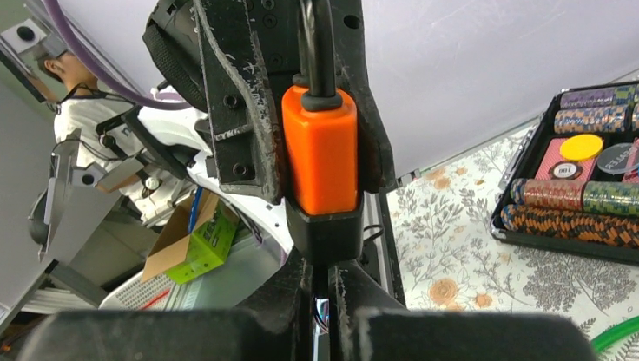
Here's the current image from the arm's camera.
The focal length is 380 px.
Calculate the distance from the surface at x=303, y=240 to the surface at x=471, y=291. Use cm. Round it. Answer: 44 centimeters
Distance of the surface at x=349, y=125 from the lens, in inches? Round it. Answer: Estimated at 4 inches.
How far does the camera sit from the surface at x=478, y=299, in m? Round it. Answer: I'd say 0.46 meters.
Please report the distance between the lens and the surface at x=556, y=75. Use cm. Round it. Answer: Roughly 68 centimeters.
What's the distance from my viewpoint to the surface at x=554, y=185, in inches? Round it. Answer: 18 inches.
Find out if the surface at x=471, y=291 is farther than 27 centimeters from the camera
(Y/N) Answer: Y
